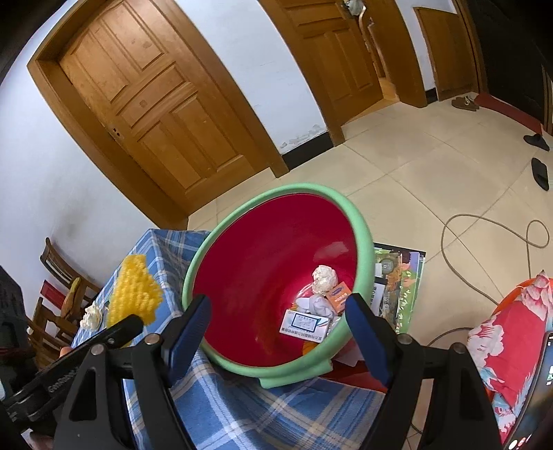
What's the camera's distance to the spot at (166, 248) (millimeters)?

That's 411 mm.

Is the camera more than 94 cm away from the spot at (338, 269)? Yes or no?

No

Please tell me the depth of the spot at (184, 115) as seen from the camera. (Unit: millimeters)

Looks like 1111 mm.

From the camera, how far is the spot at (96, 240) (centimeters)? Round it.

The camera is 124 cm from the spot at (96, 240).

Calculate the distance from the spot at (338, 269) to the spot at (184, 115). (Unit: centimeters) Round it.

I get 134 cm.

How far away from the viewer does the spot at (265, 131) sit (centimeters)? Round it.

The depth is 112 cm.

